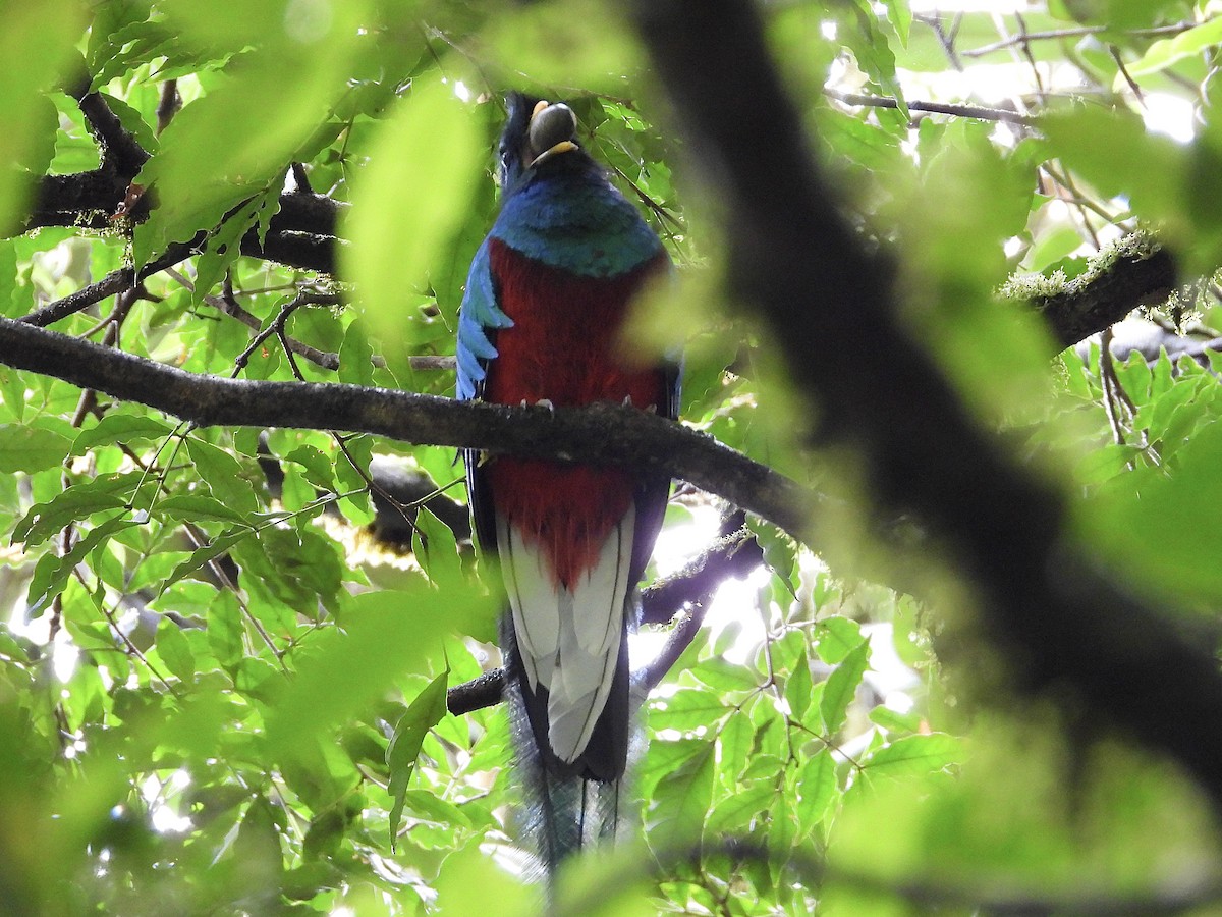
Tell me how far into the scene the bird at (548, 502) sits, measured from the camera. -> 87.8 centimeters.
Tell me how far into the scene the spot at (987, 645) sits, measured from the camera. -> 39.4 centimeters.
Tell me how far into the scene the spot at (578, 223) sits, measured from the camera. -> 87.7 centimeters.
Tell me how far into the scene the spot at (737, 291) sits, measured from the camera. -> 38.5 centimeters.
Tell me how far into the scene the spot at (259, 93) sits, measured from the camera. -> 43.0 centimeters.
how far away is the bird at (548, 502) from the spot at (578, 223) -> 15.3 centimeters.
